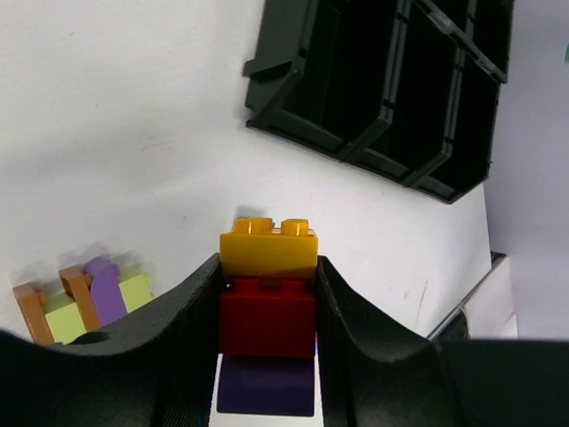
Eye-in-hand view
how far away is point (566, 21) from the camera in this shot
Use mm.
571
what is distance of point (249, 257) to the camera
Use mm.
132
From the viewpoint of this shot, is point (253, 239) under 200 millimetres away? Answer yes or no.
Yes.
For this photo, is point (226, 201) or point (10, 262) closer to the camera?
point (10, 262)
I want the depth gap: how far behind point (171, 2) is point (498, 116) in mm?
361
